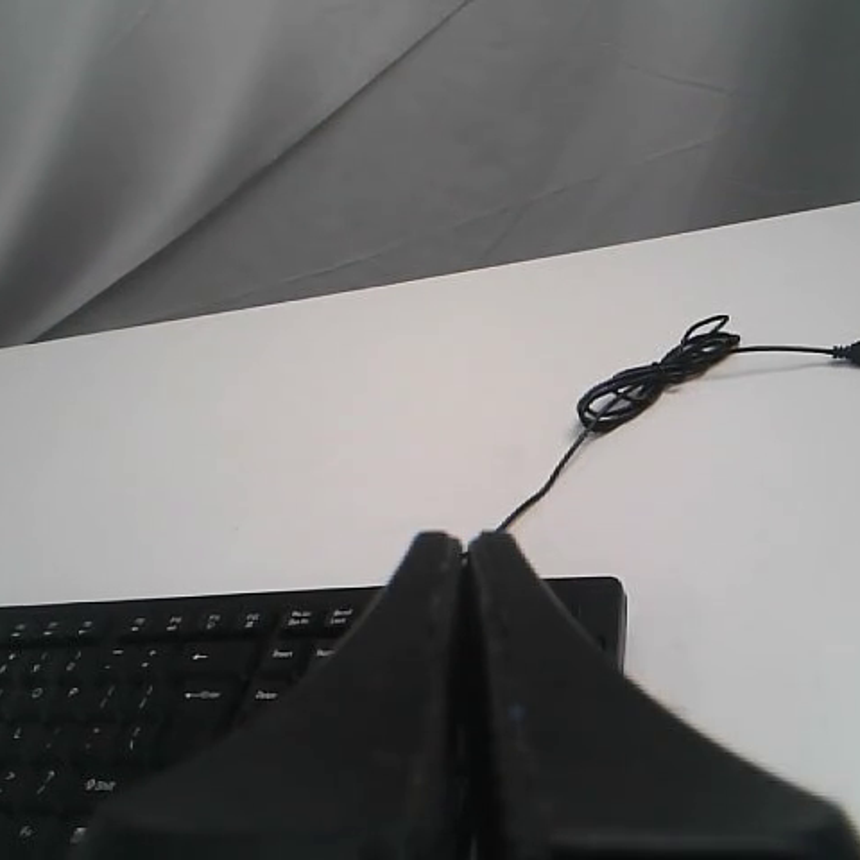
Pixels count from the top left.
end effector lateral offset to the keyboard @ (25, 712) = 17.7 cm left.
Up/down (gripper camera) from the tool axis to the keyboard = Down.
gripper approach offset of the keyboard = 20.4 cm.
